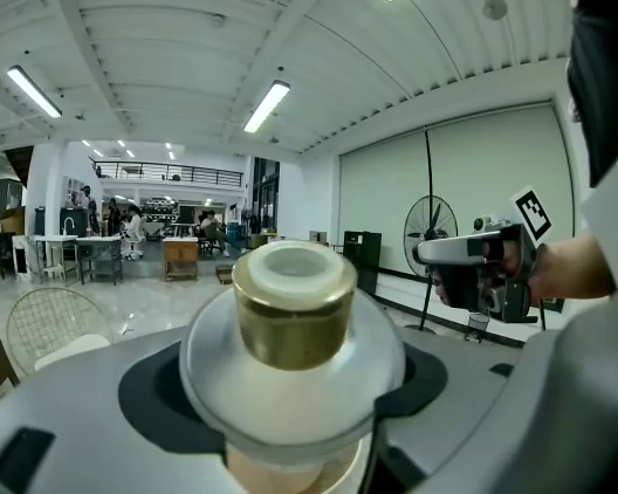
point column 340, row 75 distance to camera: 1.60 metres
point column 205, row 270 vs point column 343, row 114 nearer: Point column 343, row 114
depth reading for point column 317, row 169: 3.81 metres
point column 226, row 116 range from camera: 2.35 metres
